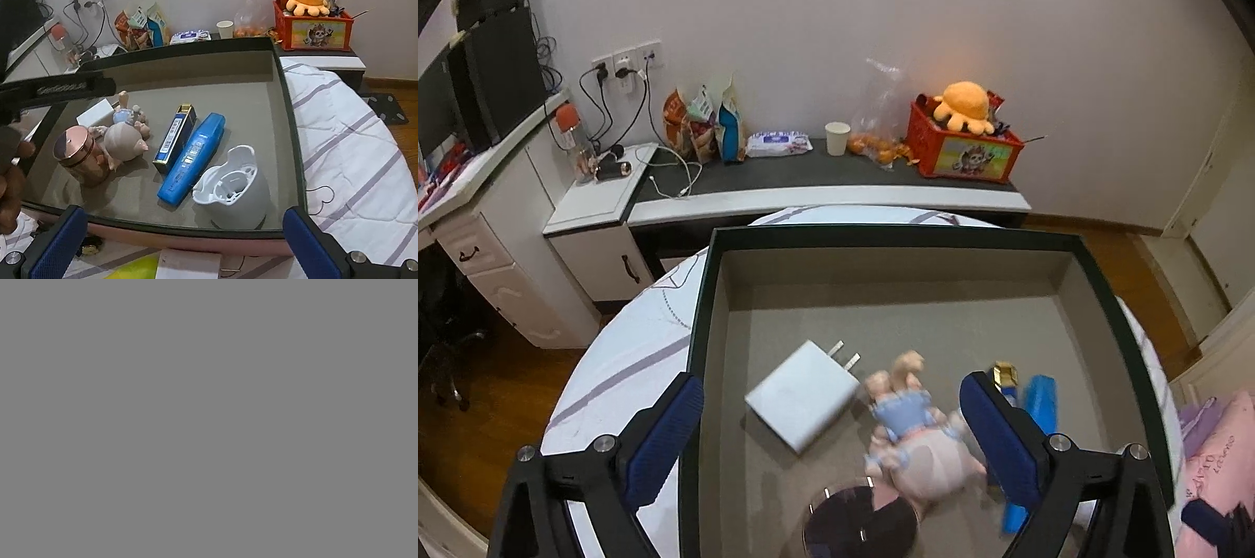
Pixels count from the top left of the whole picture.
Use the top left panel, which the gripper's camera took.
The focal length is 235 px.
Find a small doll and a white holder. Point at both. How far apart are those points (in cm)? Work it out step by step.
Small doll: pixel (127, 130), depth ~ 23.1 cm
White holder: pixel (236, 186), depth ~ 17.3 cm
Gap across the image ~ 10.6 cm
Depth gap = 23.1 - 17.3 = 5.8 cm
Distance = sqrt(gap across the image**2 + depth gap**2) = sqrt(10.6**2 + 5.8**2) = 12.1 cm
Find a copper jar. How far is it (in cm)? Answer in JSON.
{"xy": [81, 153], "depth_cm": 21.0}
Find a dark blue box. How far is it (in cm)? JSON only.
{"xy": [174, 134], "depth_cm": 23.3}
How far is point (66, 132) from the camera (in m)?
0.227
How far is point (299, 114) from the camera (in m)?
0.241
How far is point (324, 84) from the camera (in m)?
0.258
